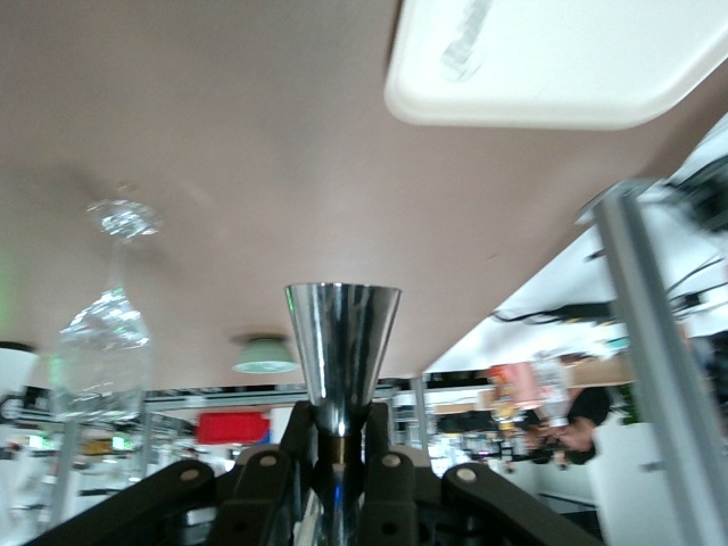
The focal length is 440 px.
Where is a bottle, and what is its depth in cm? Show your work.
Location: (552, 378)
Edges: (538, 391), (567, 386)
Span in pixels = √((567 - 538)² + (391 - 386)²) = 29 px
True span ≈ 9.1 cm
Depth = focal length · true span / span in pixels = 440 · 9.1 / 29 = 138.1 cm
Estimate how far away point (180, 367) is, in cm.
118.2
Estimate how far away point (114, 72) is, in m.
0.28
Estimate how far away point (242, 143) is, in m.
0.35
